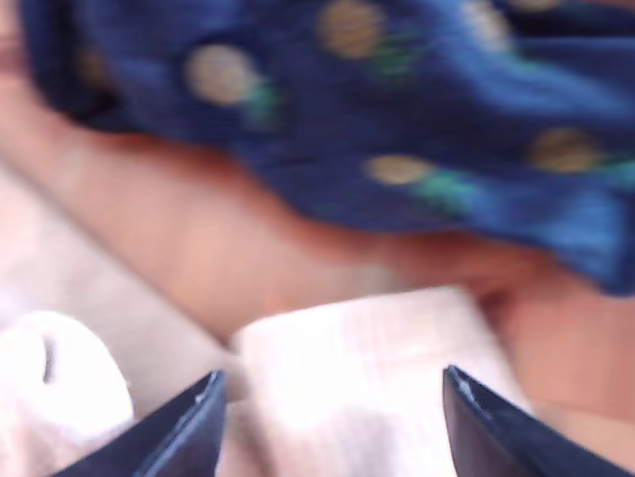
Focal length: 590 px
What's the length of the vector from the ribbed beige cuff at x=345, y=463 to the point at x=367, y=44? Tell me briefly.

distance from the ribbed beige cuff at x=345, y=463 to the point at x=367, y=44 is roughly 9.6 cm

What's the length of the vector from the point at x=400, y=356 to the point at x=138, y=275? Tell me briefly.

distance from the point at x=400, y=356 to the point at x=138, y=275 is roughly 7.8 cm

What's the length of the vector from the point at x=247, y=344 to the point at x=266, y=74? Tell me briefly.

distance from the point at x=247, y=344 to the point at x=266, y=74 is roughly 6.5 cm

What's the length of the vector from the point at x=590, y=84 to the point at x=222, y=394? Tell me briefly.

distance from the point at x=590, y=84 to the point at x=222, y=394 is roughly 11.1 cm

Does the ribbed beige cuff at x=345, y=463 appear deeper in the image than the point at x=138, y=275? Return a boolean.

false

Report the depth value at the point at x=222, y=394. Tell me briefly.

The point at x=222, y=394 appears at a camera distance of 12.5 cm.

